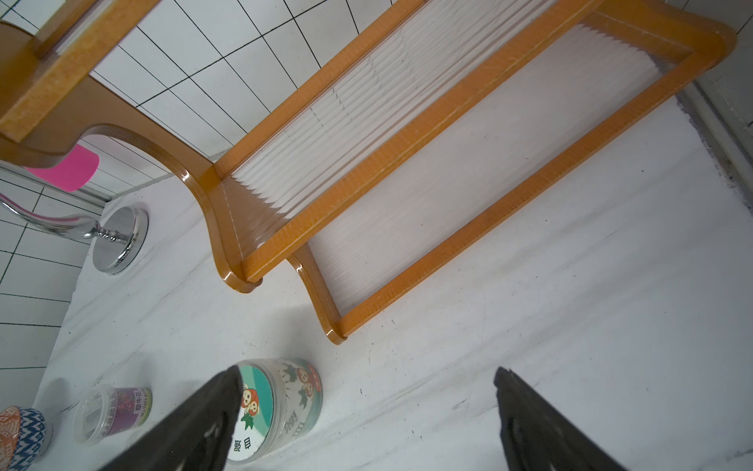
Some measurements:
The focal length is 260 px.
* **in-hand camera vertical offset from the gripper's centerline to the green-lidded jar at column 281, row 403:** Down: 0.158 meters.
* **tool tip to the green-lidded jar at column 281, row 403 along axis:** 0.095 meters.
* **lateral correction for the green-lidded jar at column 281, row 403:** Left.
